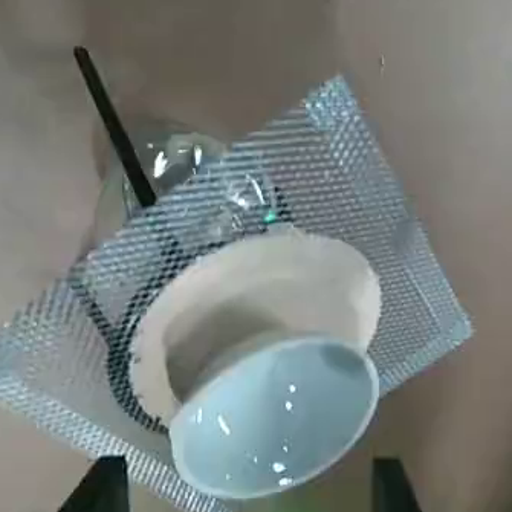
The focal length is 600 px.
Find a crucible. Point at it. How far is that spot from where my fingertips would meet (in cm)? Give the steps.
Where the fingertips would meet: pixel (252, 479), depth ≈ 15.6 cm
Crucible: pixel (269, 408), depth ≈ 17.5 cm
Forward = object depth − fingertip depth = 17.5 − 15.6 = 1.9 cm
Right of the fingertips ≈ 0.4 cm
Down from the fingertips ≈ -1.5 cm
Straight-line distance = √(forward² + right² + down²) = √(1.9² + 0.4² + (-1.5)²) = 2.5 cm
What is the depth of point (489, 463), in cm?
60.6
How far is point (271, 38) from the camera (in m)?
0.268
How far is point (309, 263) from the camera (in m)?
0.174
